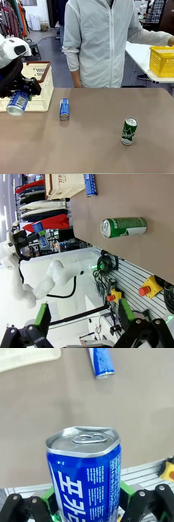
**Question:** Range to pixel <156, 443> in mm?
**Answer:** 446

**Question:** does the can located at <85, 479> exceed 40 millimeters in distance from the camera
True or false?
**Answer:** True

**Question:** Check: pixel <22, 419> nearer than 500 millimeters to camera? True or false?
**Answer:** True

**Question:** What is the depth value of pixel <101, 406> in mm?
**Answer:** 403

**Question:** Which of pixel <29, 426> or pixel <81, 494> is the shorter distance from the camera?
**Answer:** pixel <81, 494>

